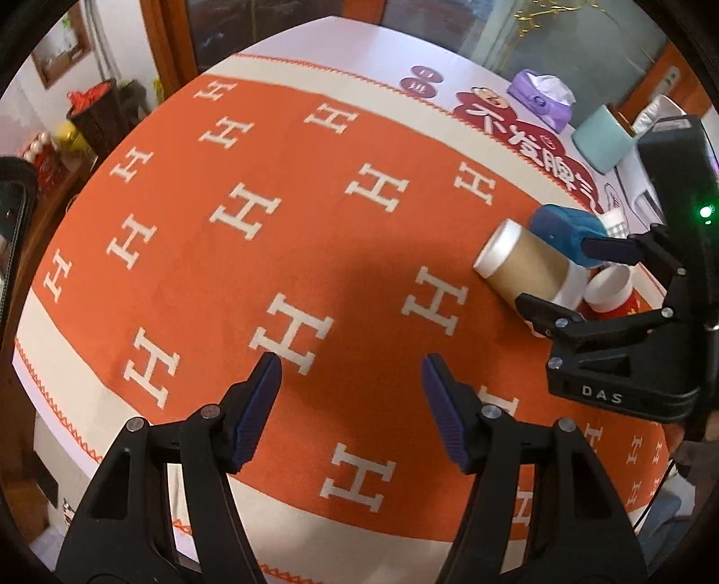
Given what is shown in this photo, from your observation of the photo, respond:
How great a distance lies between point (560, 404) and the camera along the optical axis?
0.204 m

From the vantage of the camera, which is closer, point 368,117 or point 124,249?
point 124,249

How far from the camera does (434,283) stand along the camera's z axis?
225 mm

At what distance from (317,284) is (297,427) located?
0.108 metres

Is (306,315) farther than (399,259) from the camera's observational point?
No

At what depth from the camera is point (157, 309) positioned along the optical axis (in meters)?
0.182

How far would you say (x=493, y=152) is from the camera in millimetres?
304

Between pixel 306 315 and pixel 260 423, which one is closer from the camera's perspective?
pixel 260 423

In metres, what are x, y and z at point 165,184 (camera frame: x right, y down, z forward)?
(-0.189, -0.100, 0.220)

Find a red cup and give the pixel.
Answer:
[611,292]

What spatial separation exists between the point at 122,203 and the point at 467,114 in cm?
46.2

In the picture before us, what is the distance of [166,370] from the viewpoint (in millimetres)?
169

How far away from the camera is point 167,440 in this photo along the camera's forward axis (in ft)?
0.206

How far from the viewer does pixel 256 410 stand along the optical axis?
0.088 meters

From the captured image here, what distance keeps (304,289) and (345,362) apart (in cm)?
6.3

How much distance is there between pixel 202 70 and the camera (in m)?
0.760

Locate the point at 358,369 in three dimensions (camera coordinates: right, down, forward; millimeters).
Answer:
(4, 63, 193)

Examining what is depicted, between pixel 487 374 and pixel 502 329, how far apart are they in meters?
0.045
